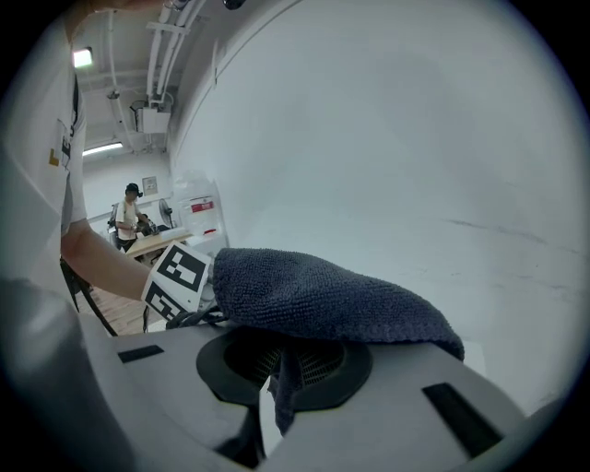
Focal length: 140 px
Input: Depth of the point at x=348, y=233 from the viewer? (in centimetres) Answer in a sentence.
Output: Seen from the camera, the point at x=348, y=233 lies at a depth of 42.4 centimetres.
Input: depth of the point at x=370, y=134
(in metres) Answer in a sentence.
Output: The distance from the camera to the point at x=370, y=134 is 0.300 metres.
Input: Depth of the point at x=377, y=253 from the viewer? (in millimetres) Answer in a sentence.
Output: The range from the camera to the point at x=377, y=253 is 378 millimetres.
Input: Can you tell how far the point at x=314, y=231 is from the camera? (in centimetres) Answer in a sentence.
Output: Along the camera's viewing axis, the point at x=314, y=231 is 50.7 centimetres out.
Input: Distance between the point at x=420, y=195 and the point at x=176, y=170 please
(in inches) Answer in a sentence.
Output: Measured point to point, the point at x=420, y=195 and the point at x=176, y=170 are 156.7 inches apart.
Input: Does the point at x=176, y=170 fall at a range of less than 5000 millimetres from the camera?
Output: Yes.
